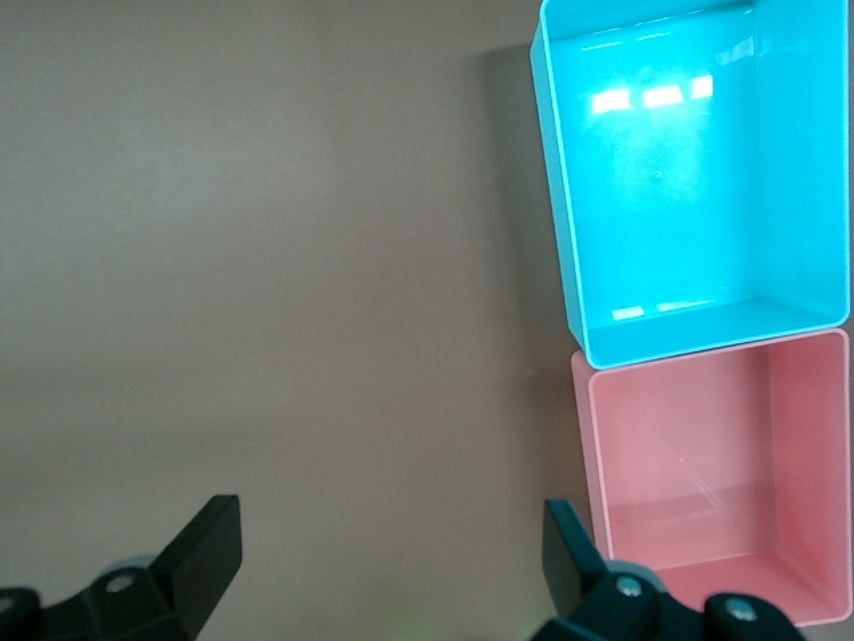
Operator: lateral/vertical alignment correction for the blue bin at <561, 175>
a: 13.0 cm right; 15.5 cm down
b: 13.0 cm left; 15.5 cm up
c: 13.0 cm right; 15.5 cm up
d: 13.0 cm left; 15.5 cm down
Robot: c
Operator: Is the pink bin at <598, 456> sitting left or right of the fingertips?
a: right
b: left
Robot: a
Operator: Would moving the gripper 18 cm in its pointing direction leave it still before the blue bin at <561, 175>?
a: Yes
b: No
Robot: a
Operator: Suppose you drive the end effector forward by 20 cm. Would you still come up short of the pink bin at <598, 456>?
a: Yes
b: No
Robot: a
